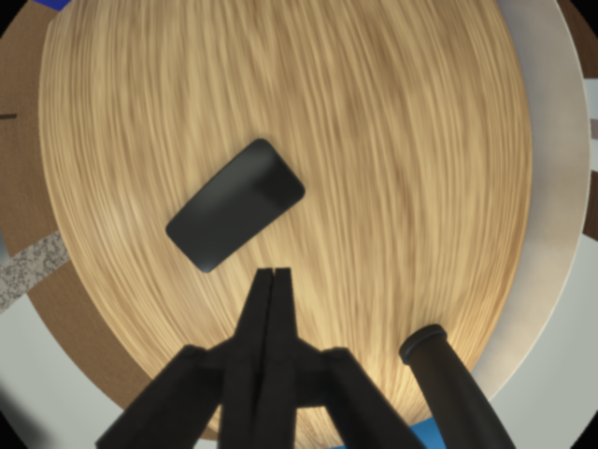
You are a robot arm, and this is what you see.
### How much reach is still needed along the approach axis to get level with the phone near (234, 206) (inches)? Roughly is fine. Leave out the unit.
4

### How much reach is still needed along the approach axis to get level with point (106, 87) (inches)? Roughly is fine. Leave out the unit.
4

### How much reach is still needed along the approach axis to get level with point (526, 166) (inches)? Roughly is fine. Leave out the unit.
4

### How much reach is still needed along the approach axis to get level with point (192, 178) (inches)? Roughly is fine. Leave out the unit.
4

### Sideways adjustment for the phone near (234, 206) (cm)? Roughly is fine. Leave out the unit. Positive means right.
-4

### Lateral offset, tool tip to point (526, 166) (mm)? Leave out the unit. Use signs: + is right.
384

